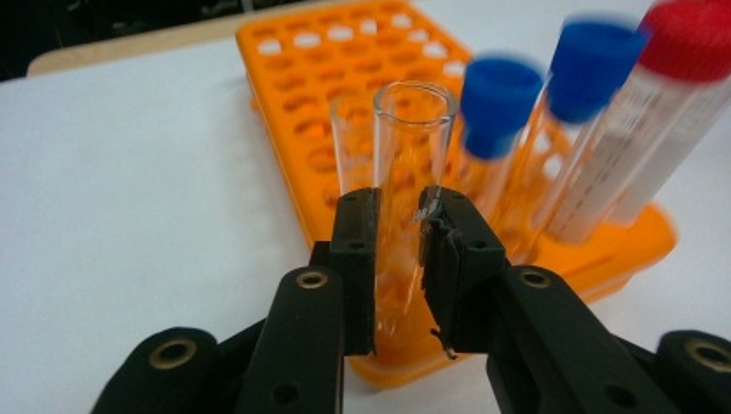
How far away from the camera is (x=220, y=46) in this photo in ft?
1.099

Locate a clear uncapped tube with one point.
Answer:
(410, 140)

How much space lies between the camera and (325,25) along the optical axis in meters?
0.255

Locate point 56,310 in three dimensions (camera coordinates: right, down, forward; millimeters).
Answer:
(-140, 47, 169)

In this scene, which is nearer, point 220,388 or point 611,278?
point 220,388

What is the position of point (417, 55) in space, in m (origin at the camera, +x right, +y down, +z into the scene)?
(0.030, -0.088, 0.220)

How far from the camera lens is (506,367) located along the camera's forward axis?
0.071 m

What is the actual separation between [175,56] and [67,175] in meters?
0.149

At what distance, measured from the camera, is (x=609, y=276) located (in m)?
0.125

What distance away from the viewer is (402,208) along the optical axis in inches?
3.12

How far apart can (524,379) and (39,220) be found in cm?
24.9

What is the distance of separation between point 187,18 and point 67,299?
161.3 cm

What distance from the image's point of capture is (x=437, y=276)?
0.282 ft

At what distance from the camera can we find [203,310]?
169 mm

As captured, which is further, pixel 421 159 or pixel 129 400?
pixel 421 159

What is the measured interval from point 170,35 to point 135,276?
31.1 cm

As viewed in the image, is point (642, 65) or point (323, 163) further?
point (323, 163)

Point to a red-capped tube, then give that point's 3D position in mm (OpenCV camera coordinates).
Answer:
(667, 95), at (68, -25, 85)

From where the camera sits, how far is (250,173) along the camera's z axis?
8.90 inches
